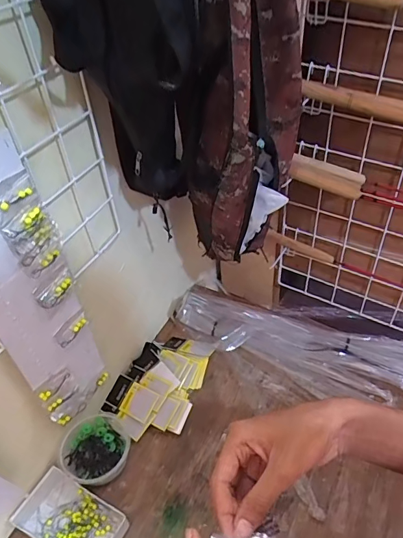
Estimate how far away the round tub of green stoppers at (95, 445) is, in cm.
64.5
